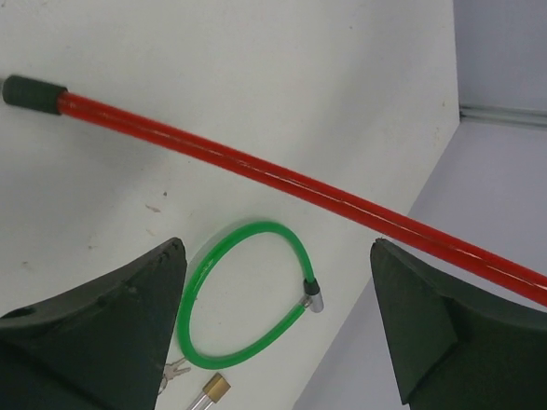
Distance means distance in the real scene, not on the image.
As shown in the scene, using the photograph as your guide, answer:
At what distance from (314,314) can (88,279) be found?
1.219ft

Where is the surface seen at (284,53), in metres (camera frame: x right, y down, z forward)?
(0.012, -0.156, 0.373)

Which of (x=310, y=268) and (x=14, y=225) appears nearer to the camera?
(x=14, y=225)

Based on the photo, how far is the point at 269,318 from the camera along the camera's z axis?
488mm

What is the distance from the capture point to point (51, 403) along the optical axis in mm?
69

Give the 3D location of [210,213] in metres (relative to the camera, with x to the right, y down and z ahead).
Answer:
(-0.063, 0.009, 0.362)

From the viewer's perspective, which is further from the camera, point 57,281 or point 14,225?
point 57,281

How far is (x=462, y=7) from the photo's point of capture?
2.276 feet

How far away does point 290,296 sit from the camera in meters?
0.51

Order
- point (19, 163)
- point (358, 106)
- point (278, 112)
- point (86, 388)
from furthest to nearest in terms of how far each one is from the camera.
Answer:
point (358, 106) → point (278, 112) → point (19, 163) → point (86, 388)

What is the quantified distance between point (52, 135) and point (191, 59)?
0.403ft

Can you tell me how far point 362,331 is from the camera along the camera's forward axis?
2.217 feet

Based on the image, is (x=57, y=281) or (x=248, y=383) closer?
(x=57, y=281)

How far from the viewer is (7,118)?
0.23 metres

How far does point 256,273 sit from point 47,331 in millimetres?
383

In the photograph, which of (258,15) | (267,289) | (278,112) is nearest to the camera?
(258,15)

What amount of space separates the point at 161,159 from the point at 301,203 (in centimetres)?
20.8

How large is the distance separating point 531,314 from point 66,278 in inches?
11.67

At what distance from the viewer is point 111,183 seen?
0.28 metres

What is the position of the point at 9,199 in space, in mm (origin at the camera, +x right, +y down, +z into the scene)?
(-171, -3, 238)

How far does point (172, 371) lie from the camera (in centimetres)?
38.3

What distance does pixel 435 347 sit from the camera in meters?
0.09

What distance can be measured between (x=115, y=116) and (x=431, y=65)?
0.60 metres
